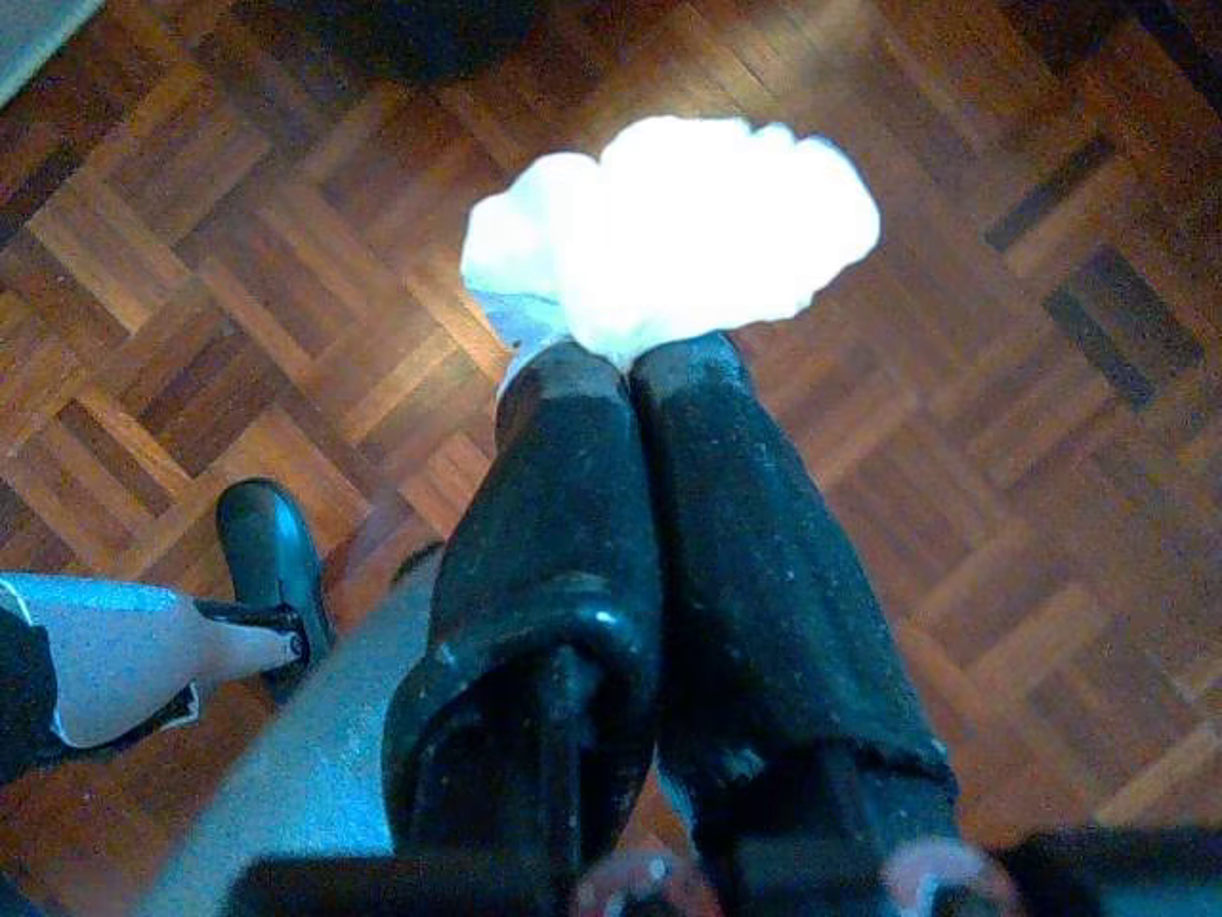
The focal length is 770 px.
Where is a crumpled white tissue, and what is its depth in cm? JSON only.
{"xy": [669, 234], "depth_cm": 8.1}
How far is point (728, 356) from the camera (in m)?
0.076
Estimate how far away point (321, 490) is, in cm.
68.1
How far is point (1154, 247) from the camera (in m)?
0.637
